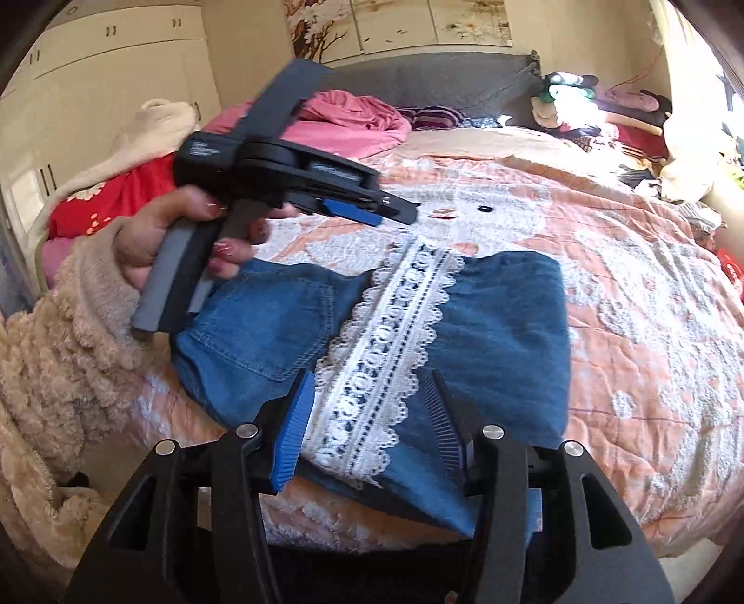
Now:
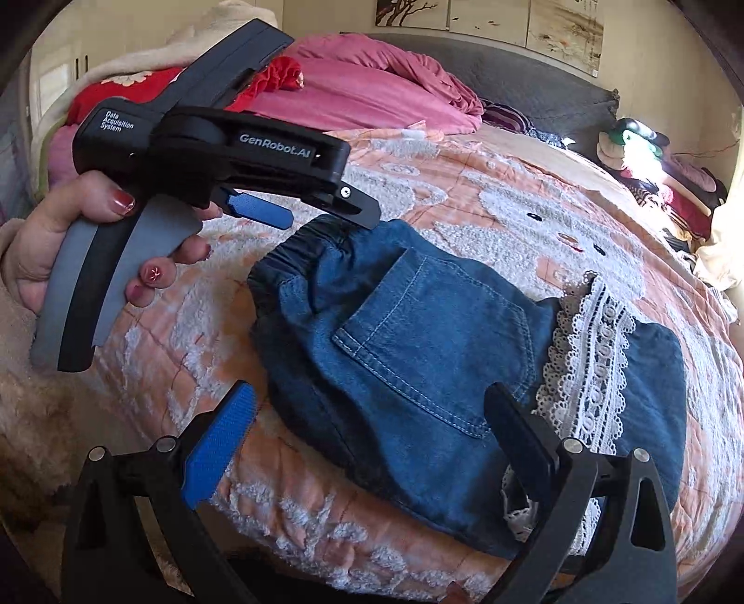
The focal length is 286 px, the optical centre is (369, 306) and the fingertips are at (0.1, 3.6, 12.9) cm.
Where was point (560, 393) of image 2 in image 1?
[343, 338]
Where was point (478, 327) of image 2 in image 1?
[290, 309]
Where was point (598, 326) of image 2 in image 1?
[403, 274]
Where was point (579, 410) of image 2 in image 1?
[355, 348]
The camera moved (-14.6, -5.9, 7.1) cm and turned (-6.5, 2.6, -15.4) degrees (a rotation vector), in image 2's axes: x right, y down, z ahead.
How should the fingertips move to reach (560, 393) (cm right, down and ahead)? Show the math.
Match in image 1: (343, 338)
Lens distortion: too large to triangulate
Estimated depth ≈ 13.9 cm
Right of the camera ≈ 11.6 cm
Down from the camera ≈ 5.3 cm
Offset = (right, down, depth) - fingertips = (11.6, 5.3, 13.9) - (0.1, 3.6, 12.9) = (11.5, 1.7, 1.0) cm
Would the fingertips close on that exact spot? no
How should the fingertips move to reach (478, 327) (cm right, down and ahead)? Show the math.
Match in image 1: (290, 309)
Lens distortion: small
Without the rotation = (290, 309) rotated by (6.5, -2.6, 15.4) degrees = (282, 253)
Shift in x = 282 - 478 = -196 px
Pixels from centre = 282 - 369 = -87 px
Depth = (focal length * move right - pixels from centre * move ahead) / shift = (286 * (-14.6) - (-87) * 7.1) / (-196) = (-4175.6 - (-617.7)) / (-196) = -3557.9 / (-196) = 18.2 cm
Right of the camera ≈ 7.4 cm
Down from the camera ≈ 1.5 cm
Offset = (right, down, depth) - fingertips = (7.4, 1.5, 18.2) - (0.1, 3.6, 12.9) = (7.3, -2.1, 5.3) cm
Would the fingertips close on that exact spot? no
